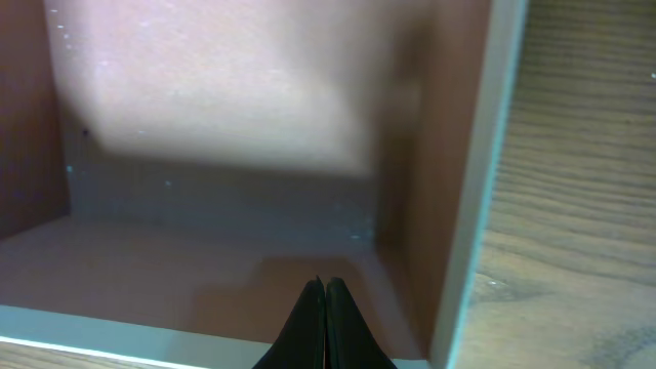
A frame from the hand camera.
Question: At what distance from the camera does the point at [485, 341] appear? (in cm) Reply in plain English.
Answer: Looks like 17.9 centimeters.

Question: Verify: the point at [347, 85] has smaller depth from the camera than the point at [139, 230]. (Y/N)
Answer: Y.

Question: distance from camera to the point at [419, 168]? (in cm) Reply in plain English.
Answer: Around 15.7 centimeters.

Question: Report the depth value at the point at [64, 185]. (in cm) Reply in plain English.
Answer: Around 18.5 centimeters.

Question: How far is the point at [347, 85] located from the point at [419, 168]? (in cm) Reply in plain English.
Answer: My estimate is 5.2 centimeters.

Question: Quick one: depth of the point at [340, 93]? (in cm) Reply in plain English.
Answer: Estimated at 15.7 centimeters.

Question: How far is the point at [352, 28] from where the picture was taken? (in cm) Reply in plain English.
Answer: It's roughly 14.9 centimeters from the lens.

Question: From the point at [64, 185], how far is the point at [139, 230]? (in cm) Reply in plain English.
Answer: About 5.1 centimeters.

